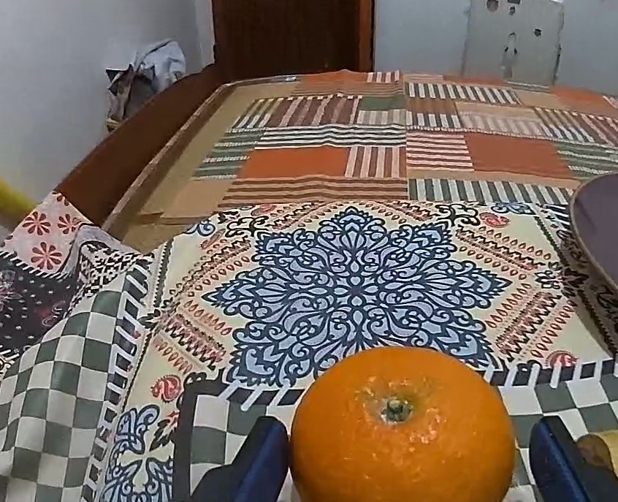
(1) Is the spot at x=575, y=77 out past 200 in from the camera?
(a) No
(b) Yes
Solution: a
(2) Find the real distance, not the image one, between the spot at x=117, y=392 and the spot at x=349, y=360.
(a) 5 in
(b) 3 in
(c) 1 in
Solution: a
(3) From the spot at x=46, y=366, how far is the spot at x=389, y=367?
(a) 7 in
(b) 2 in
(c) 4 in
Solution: a
